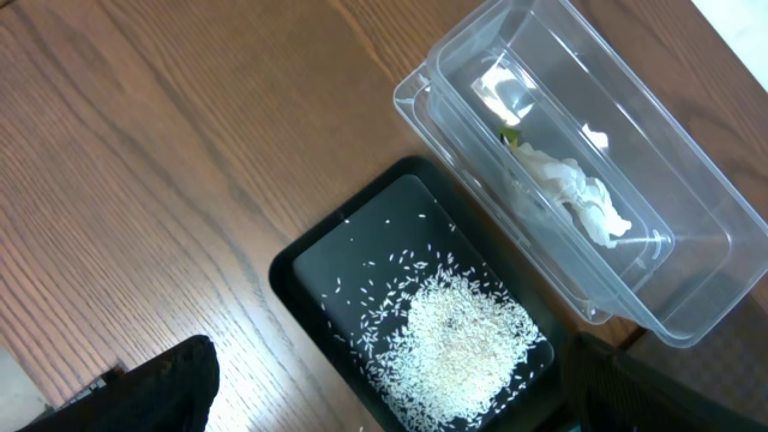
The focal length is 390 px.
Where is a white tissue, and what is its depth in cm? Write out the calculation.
Pixel: (571, 187)
Endpoints: (521, 145), (623, 234)
Apparent size = √((623 - 521)² + (234 - 145)²) = 135 px
True size ≈ 13.5 cm
Depth = focal length · true size / apparent size = 390 · 13.5 / 135 = 39.0 cm
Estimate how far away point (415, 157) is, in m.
0.41
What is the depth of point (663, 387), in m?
0.07
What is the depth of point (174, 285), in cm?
37.6
